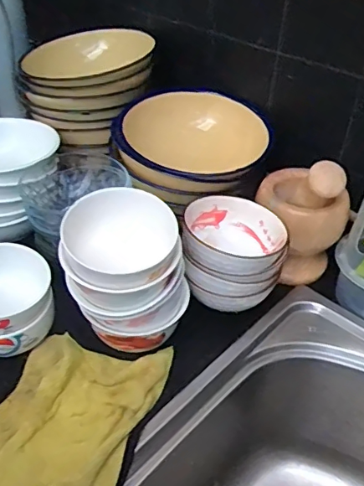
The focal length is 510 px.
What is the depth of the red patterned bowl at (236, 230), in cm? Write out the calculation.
Edge pixels: (182, 236), (288, 236)
Actual size ≈ 11.3 cm
Size in the image = 288 - 182 = 106 px
Distance from the camera = focal length × actual size / size in the image = 510 × 11.3 / 106 = 54.4 cm
